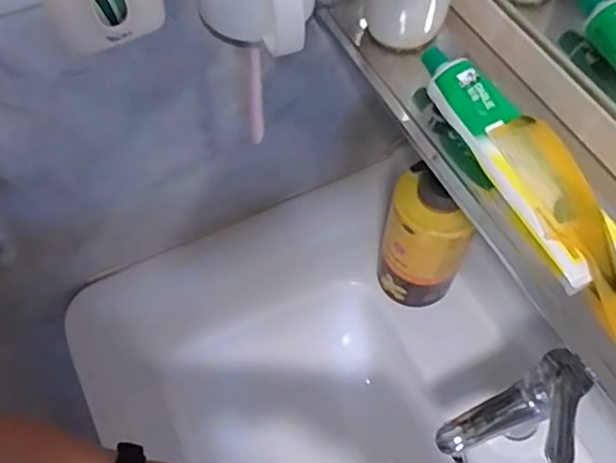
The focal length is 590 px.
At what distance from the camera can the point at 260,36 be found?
1.377ft

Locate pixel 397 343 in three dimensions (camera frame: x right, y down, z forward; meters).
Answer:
(0.105, 0.133, 0.688)

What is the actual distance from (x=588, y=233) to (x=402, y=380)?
339 mm

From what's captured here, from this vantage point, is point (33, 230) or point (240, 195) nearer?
point (33, 230)

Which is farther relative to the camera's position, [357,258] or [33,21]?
[357,258]

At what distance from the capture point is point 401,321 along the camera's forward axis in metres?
0.692

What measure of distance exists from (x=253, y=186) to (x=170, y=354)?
0.222 metres

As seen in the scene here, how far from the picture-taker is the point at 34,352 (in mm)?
746

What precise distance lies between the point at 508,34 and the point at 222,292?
0.395 meters

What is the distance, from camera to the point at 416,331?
0.685 metres

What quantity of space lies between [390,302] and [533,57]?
0.316 meters

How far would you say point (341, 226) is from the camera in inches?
29.40

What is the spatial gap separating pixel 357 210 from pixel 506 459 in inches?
13.49

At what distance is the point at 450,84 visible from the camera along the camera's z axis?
0.456 metres

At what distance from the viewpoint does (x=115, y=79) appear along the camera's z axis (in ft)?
1.676

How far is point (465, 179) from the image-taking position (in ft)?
1.459

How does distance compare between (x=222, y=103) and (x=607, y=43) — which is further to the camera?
(x=222, y=103)

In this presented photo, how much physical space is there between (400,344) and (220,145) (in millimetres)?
306

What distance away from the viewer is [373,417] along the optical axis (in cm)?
67.2

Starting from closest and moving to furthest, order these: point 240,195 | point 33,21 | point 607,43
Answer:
1. point 33,21
2. point 607,43
3. point 240,195

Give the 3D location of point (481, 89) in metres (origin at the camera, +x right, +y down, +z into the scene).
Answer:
(0.127, -0.102, 0.449)

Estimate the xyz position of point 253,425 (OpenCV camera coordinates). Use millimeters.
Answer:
(-63, 224, 658)

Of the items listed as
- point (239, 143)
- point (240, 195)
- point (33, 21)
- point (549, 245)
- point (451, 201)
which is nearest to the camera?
point (549, 245)
